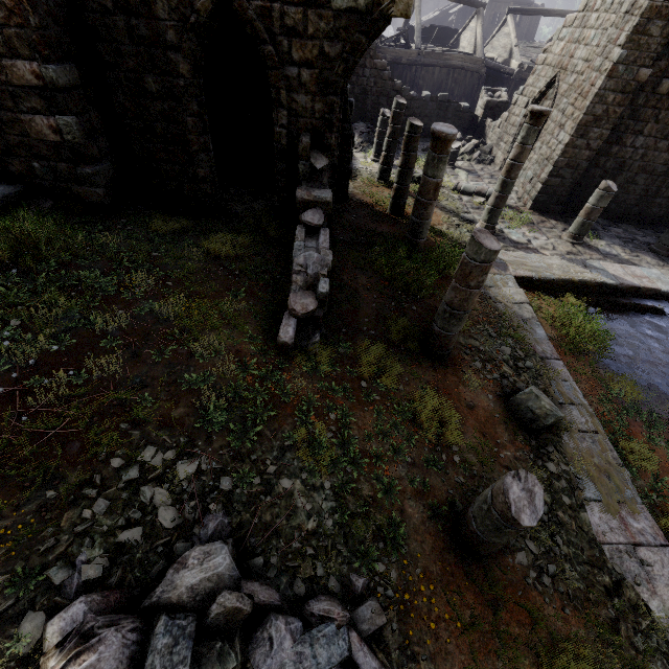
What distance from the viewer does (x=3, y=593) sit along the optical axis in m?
2.83

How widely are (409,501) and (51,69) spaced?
904 cm

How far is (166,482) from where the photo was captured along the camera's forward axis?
12.7 feet

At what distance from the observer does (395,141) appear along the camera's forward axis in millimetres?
13531

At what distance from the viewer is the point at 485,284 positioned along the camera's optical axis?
971cm

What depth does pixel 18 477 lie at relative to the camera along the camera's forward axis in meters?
3.45

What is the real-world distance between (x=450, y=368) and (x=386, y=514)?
11.0ft

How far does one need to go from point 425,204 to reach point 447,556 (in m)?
7.17

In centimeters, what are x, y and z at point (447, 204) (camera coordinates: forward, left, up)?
(1377, -467, 536)

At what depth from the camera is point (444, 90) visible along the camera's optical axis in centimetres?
2467

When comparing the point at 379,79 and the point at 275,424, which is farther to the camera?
the point at 379,79

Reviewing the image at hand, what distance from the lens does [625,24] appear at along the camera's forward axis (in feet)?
34.4

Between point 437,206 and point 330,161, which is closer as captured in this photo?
point 330,161

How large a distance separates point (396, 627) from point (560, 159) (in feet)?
52.1

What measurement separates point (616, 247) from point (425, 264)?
9506 millimetres

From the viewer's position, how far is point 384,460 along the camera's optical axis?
188 inches

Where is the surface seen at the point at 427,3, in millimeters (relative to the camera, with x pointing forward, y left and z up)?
(48312, -13361, 47784)

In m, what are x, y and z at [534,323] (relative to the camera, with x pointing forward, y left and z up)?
(8.70, -5.21, 0.29)

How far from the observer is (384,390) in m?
5.34

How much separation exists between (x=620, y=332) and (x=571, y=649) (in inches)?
342

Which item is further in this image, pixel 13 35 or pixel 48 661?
pixel 13 35

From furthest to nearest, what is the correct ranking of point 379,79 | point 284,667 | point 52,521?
1. point 379,79
2. point 52,521
3. point 284,667

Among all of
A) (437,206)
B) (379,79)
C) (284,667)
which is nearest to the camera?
(284,667)
